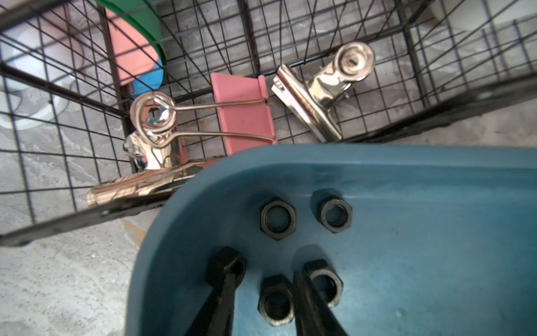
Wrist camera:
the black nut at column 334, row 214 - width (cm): 2.1
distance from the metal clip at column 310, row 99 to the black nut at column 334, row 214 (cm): 6.1
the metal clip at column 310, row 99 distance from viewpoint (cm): 10.6
